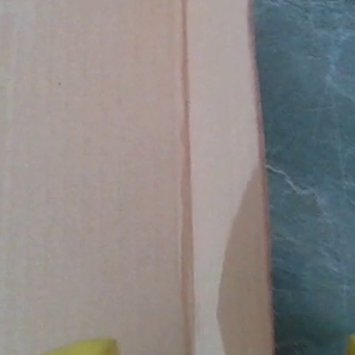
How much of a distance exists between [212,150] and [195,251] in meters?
0.024

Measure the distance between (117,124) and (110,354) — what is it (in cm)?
6.2

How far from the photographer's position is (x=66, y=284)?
129mm

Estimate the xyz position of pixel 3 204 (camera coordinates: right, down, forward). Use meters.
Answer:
(-0.041, 0.006, 0.134)

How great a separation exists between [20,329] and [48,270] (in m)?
0.014

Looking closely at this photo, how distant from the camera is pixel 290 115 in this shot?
0.430 feet

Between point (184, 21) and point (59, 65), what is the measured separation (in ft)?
0.109

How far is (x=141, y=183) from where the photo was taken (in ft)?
0.432

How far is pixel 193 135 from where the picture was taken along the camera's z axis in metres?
0.132

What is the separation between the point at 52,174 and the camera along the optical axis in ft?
0.441

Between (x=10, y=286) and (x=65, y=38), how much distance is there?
62 millimetres

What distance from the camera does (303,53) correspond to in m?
0.134

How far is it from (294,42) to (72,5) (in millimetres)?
58

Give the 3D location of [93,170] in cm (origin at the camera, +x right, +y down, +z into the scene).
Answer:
(-2.0, -0.2, 13.3)

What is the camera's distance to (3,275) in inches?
5.14

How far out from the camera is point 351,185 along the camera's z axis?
12.6 cm

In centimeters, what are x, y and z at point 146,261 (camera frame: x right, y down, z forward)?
(-0.7, 1.9, 12.8)

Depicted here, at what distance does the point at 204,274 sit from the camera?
12.4 centimetres
